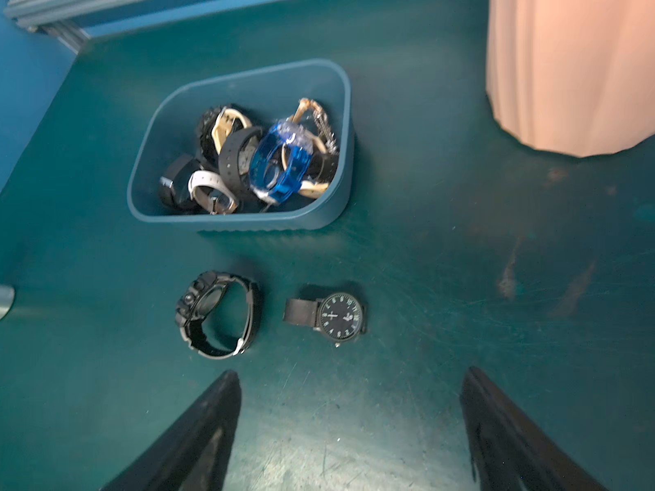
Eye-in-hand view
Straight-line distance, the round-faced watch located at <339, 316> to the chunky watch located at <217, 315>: 141 mm.
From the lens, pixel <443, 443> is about 210 mm away.
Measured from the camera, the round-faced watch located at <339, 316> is 247 mm away.
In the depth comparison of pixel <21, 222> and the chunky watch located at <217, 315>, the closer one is the chunky watch located at <217, 315>.
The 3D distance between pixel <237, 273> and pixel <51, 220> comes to 351 mm.
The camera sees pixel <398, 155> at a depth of 292 mm.
